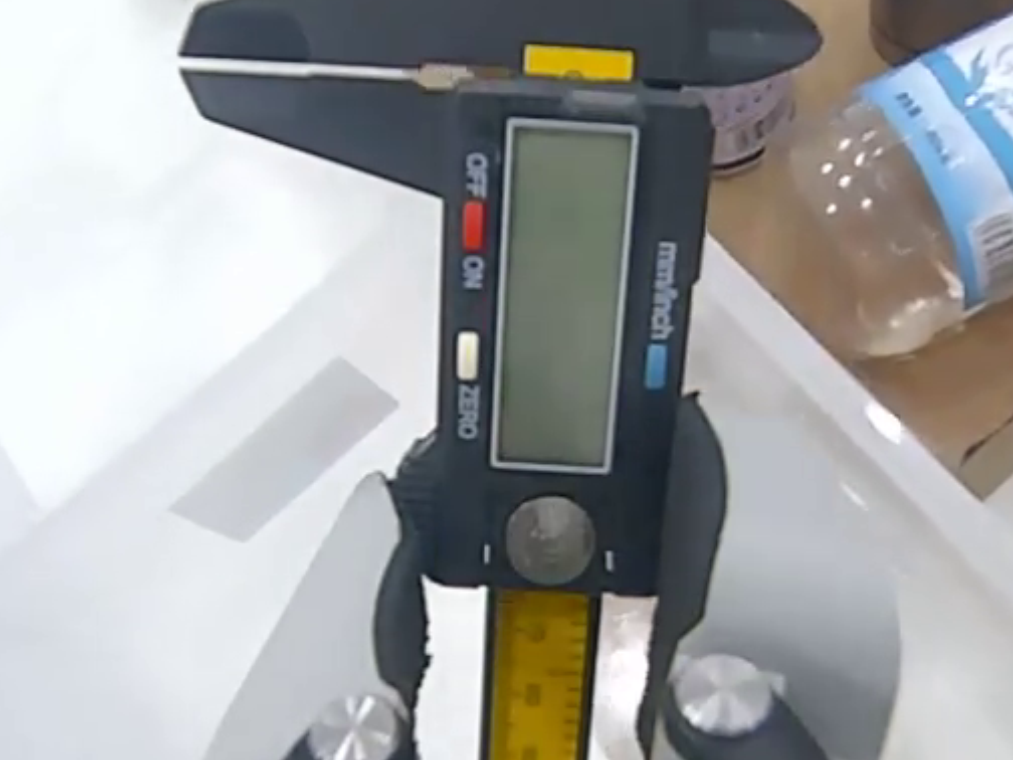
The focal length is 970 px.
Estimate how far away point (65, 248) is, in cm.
41.1
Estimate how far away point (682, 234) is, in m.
0.113
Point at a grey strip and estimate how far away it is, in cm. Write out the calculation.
Position in the image: (336, 407)
Edges: (205, 526), (369, 379)
Apparent size = √((369 - 205)² + (526 - 379)²) = 220 px
Actual size ≈ 5.8 cm
Distance = focal length · actual size / apparent size = 970 · 5.8 / 220 = 25.6 cm
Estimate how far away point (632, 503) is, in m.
0.122
